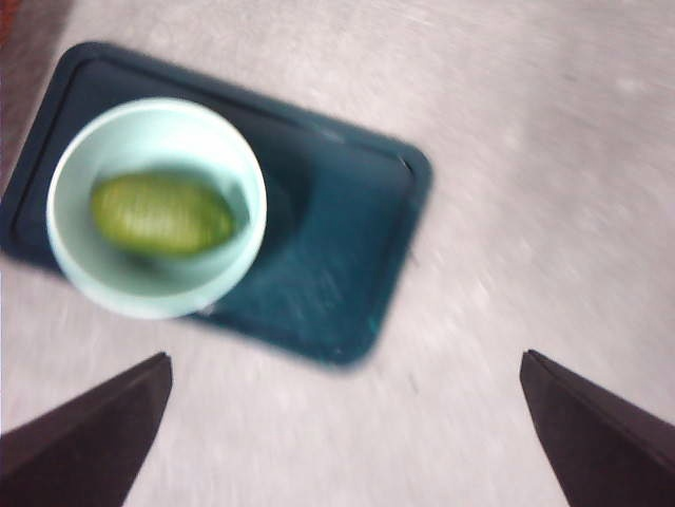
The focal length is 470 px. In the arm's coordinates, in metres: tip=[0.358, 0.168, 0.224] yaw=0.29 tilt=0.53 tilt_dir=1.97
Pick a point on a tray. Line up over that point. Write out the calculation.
Tray: at (349, 254)
Going straight down, the gripper lands at: (362, 343)
Offset right in the image ≈ -0.009 m
Offset up in the image ≈ 0.058 m
Image right, in the arm's axes = (cos(yaw), sin(yaw)) = (cos(0.29), sin(0.29)) = (0.958, 0.286)
Image up, in the arm's axes = (-sin(yaw), cos(yaw)) = (-0.286, 0.958)
Move = offset right · image right + offset up · image up = -0.009 · (0.958, 0.286) + 0.058 · (-0.286, 0.958) = (-0.025, 0.053) m
Target = tip + move = (0.358, 0.168) + (-0.025, 0.053) = (0.333, 0.221) m
Distance to move = √((-0.025)² + 0.053²) = 0.059 m
Lined up before moving (within 0.02 m)? 0.059 ≥ 0.02, so no
